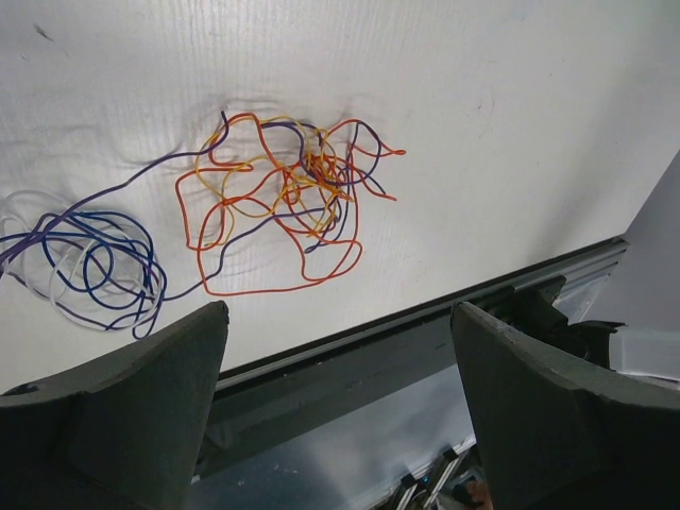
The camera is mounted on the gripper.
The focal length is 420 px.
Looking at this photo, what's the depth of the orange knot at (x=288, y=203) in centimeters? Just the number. 30.2
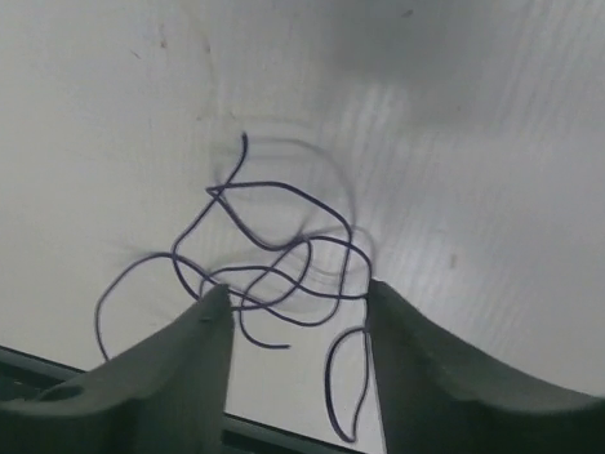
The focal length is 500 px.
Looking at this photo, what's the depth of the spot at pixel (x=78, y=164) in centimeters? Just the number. 22.6
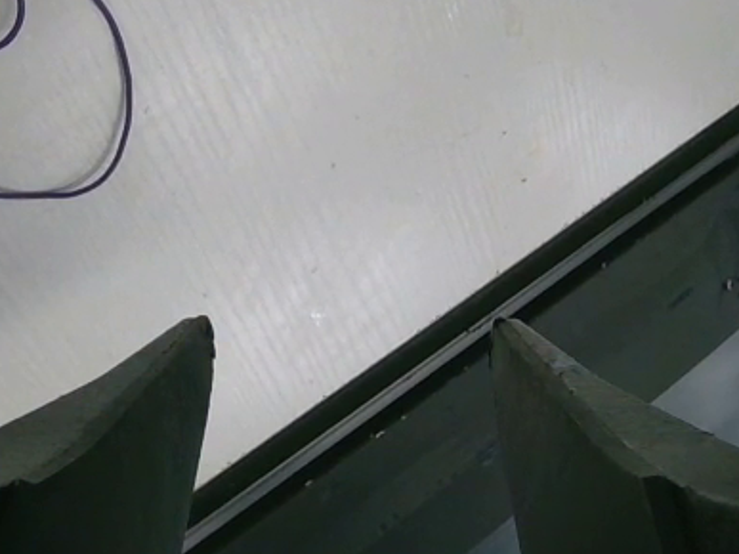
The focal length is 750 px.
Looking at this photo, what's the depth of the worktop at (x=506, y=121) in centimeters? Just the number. 32.2
